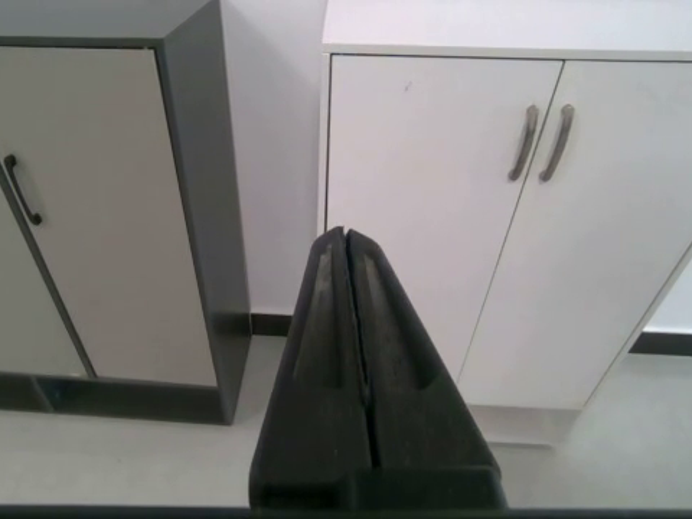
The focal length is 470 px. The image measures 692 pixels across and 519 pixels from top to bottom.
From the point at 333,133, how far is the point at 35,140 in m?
0.36

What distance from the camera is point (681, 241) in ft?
2.09

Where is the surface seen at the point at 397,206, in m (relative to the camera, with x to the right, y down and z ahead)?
(0.061, -0.065, 0.610)

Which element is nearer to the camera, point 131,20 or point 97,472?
point 131,20

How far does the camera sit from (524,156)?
56.2 cm

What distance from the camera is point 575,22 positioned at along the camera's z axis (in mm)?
584

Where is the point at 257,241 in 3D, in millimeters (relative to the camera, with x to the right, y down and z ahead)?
(-185, -37, 978)

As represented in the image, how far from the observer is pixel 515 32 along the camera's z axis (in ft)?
1.79

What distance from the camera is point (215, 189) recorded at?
0.73 m

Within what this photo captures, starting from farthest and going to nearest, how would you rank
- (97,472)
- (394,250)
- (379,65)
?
(97,472)
(394,250)
(379,65)

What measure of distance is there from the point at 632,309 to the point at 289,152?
1.917 ft

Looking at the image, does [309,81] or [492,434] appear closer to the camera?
[309,81]

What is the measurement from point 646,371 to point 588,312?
52.4 centimetres

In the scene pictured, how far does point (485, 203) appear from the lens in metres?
0.61

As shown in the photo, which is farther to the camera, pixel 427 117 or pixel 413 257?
pixel 413 257

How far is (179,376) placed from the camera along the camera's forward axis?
33.05 inches

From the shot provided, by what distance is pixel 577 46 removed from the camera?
19.82 inches

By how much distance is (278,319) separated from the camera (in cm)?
110.9

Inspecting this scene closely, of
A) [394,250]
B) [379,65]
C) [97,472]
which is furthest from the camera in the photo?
[97,472]

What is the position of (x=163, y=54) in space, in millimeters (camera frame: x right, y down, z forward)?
(-192, -215, 492)

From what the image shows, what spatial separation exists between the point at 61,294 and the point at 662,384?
3.931ft

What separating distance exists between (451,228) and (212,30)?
1.390 ft

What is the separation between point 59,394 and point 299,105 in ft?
2.38
